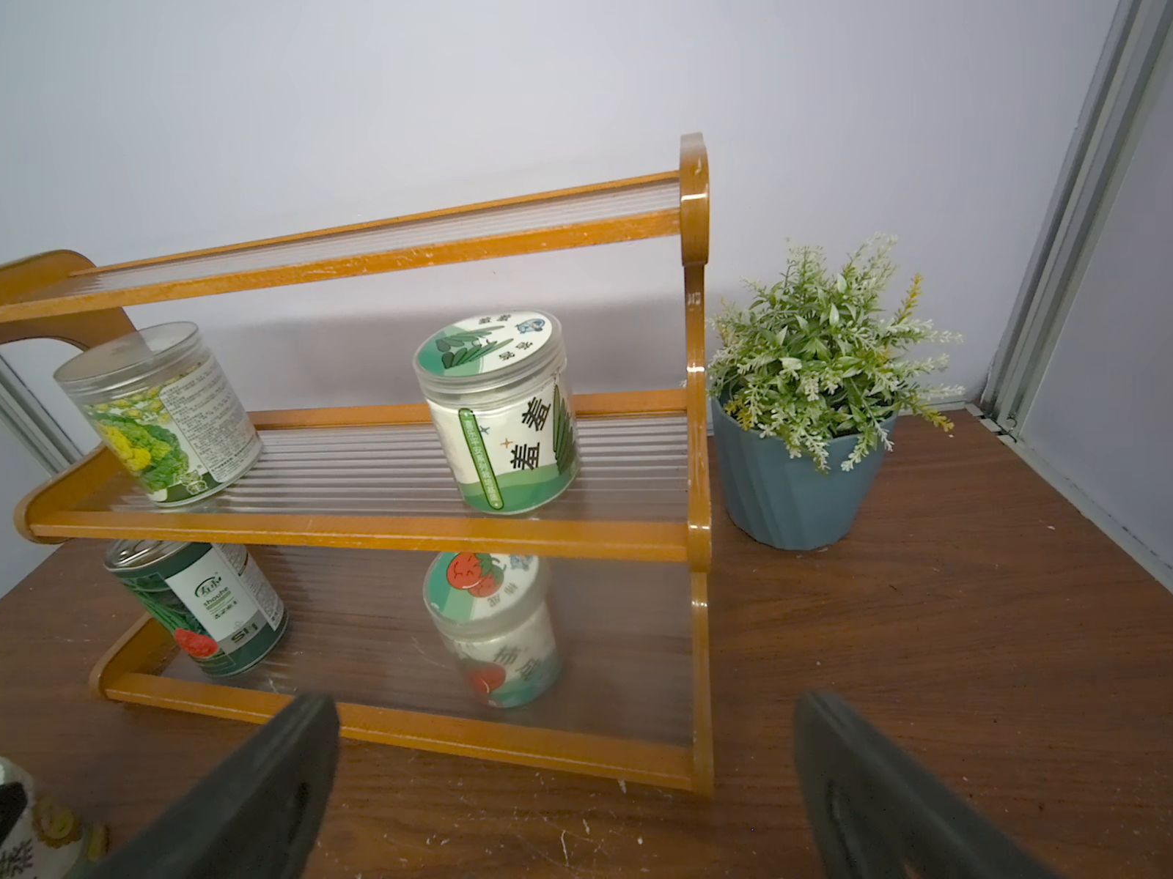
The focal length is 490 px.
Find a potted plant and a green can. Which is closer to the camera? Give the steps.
Potted plant: at (812, 376), depth ≈ 33.1 cm
Green can: at (201, 587), depth ≈ 36.4 cm
Compare the depths: 33.1 < 36.4
Closer: potted plant
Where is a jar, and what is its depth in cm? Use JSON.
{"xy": [148, 386], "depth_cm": 31.9}
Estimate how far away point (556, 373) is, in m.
0.26
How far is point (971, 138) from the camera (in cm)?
43.3
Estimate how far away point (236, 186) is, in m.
0.50
